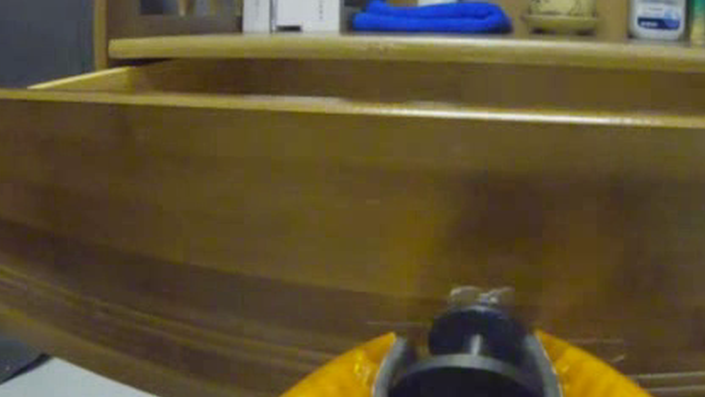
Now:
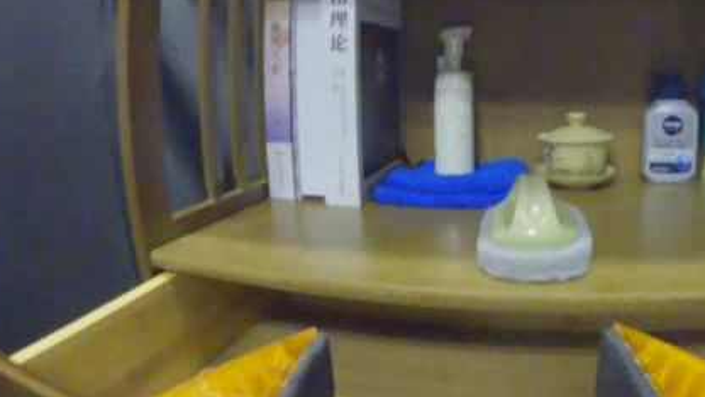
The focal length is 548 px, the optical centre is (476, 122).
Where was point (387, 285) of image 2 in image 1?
[371, 44]
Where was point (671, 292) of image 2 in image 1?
[681, 53]
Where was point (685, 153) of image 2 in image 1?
[673, 10]
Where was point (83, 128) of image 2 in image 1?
[55, 31]
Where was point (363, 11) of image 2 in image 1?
out of view
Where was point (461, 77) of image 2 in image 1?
out of view
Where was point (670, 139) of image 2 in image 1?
out of view
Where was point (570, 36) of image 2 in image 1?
out of view
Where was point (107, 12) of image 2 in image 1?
out of view
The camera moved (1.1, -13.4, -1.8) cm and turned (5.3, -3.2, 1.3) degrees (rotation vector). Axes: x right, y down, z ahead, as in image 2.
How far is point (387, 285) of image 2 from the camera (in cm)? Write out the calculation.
Same point in image 1: (371, 44)
Lens distortion: too large to triangulate
Depth ≈ 31.3 cm
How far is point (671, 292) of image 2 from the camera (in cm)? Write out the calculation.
Same point in image 1: (681, 53)
Lens distortion: too large to triangulate
Depth ≈ 29.2 cm
